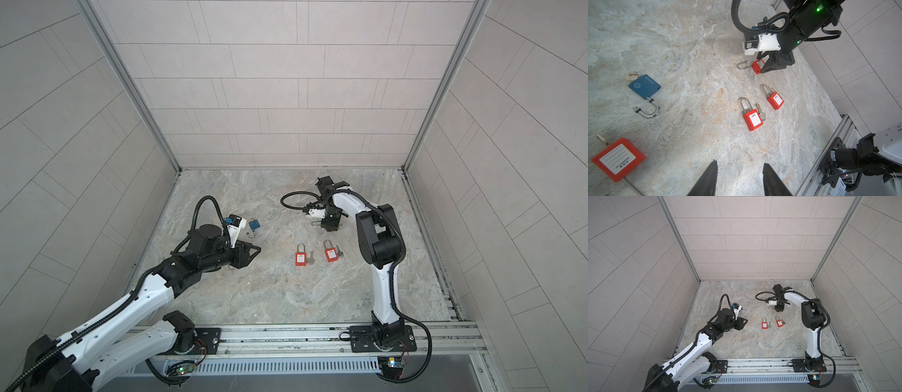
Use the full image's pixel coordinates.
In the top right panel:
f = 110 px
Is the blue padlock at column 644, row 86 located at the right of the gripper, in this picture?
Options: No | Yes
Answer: No
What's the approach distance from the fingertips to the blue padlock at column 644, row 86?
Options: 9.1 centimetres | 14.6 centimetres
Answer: 14.6 centimetres
